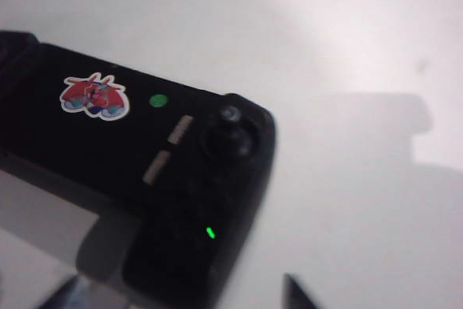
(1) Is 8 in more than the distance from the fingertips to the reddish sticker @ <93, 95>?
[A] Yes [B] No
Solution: [A] Yes
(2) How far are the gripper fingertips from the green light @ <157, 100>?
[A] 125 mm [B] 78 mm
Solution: [A] 125 mm
